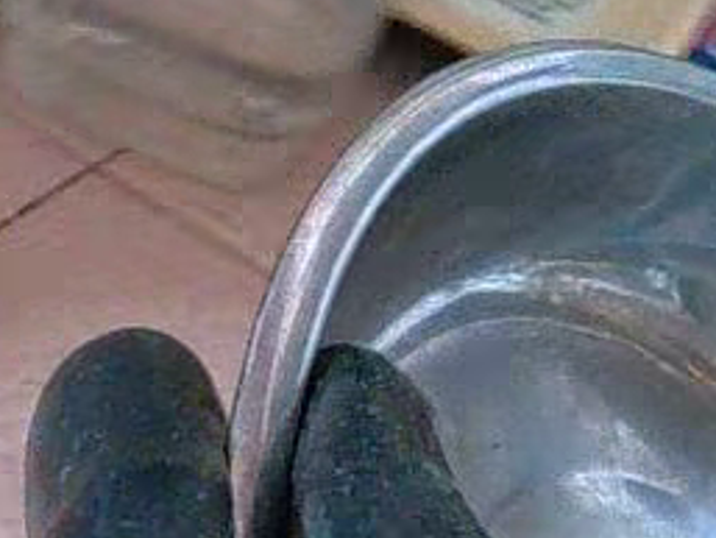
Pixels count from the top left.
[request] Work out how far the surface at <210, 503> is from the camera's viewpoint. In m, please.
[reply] Close to 0.070 metres.
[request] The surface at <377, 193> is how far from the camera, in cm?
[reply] The surface at <377, 193> sits about 10.5 centimetres away.
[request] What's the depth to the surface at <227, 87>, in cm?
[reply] The surface at <227, 87> sits about 24.8 centimetres away.
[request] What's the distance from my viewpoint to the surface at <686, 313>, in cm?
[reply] The surface at <686, 313> sits about 18.3 centimetres away.
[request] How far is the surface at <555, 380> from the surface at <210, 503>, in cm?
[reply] ~10.7 centimetres
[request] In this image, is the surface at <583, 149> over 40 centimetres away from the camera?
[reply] no
